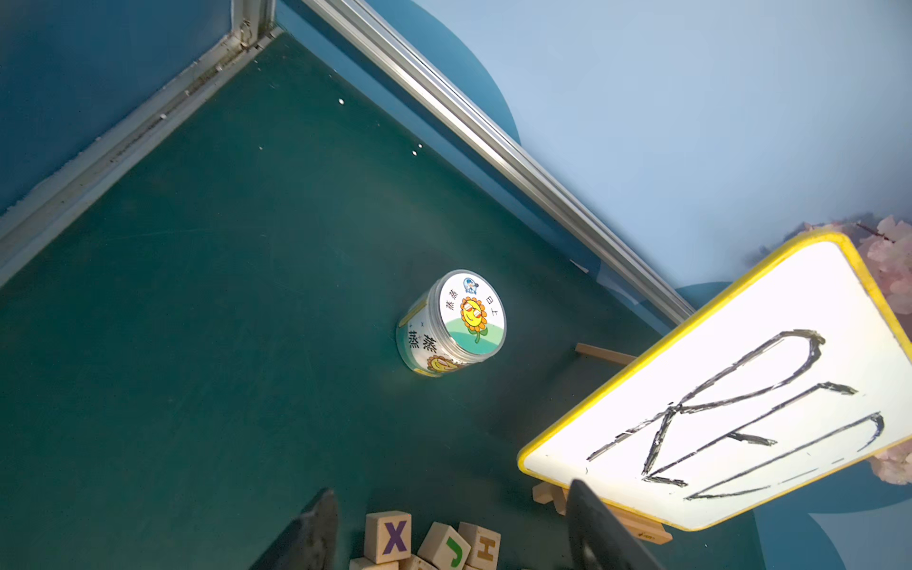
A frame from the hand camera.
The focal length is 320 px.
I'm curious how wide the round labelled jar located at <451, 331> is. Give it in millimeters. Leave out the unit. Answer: 73
